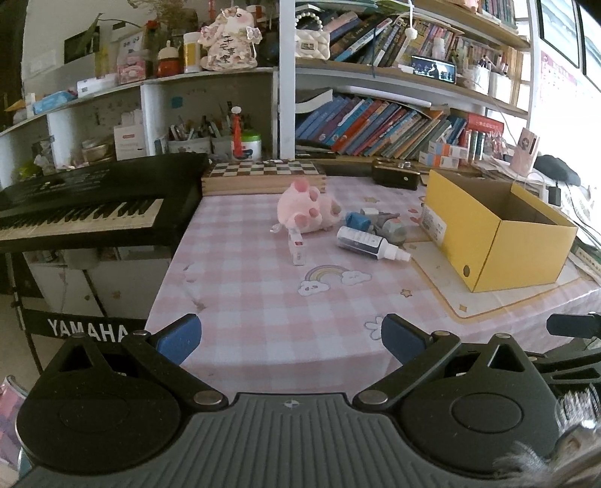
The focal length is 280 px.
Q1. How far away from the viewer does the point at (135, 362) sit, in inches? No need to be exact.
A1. ~3 inches

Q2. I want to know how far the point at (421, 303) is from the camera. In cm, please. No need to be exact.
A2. ~33 centimeters

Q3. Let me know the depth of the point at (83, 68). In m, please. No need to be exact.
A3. ~0.67 meters

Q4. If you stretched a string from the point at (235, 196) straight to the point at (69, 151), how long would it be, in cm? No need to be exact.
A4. ~75 centimeters

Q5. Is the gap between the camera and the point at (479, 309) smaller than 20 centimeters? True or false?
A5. false

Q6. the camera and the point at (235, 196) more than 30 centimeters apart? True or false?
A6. true

